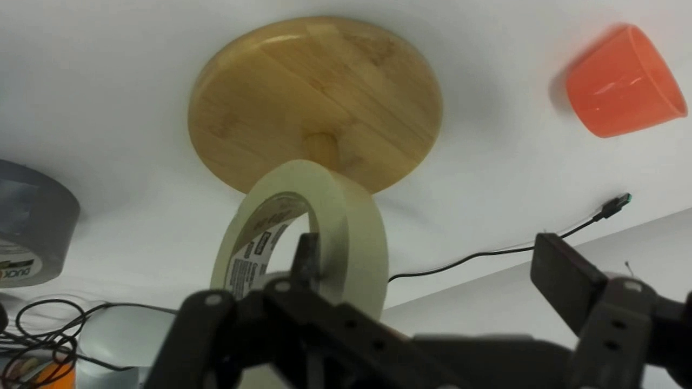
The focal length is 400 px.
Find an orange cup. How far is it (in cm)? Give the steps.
Pixel: (622, 87)
Edge pixels: (573, 111), (666, 63)
Apparent size = √((666 − 573)² + (111 − 63)²) = 105 px
Actual size ≈ 6.2 cm
Distance = focal length × actual size ÷ apparent size = 400 × 6.2 ÷ 105 = 23.6 cm
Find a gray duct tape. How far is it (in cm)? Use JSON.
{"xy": [54, 221], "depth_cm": 27.2}
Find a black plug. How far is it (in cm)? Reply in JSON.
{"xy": [610, 207], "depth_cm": 42.9}
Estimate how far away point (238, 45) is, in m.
0.201
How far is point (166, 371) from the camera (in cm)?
8.4
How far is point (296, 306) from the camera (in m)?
0.105
